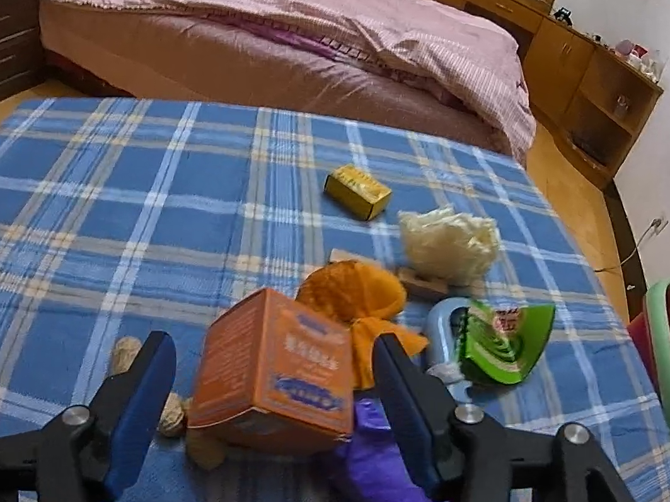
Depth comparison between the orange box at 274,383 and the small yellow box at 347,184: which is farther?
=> the small yellow box
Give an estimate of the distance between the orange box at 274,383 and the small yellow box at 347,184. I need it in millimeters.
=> 182 mm
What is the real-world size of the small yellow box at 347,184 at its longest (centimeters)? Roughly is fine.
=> 5 cm
